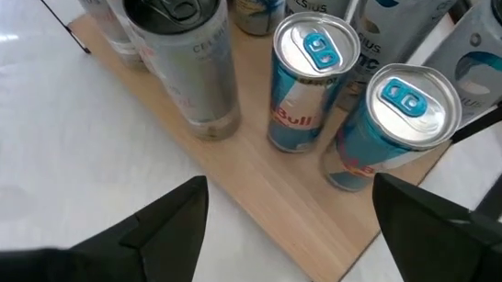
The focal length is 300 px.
Question: Which of the blue-and-silver can at (316,46) or the silver-topped can at (403,120) would come nearer the other if slid leftward in the camera's view?
Answer: the silver-topped can

Question: To nest the silver-topped can at (403,120) onto the blue-and-silver can at (316,46), which horizontal direction must the silver-topped can at (403,120) move as the camera sees it: right or left?
Answer: left

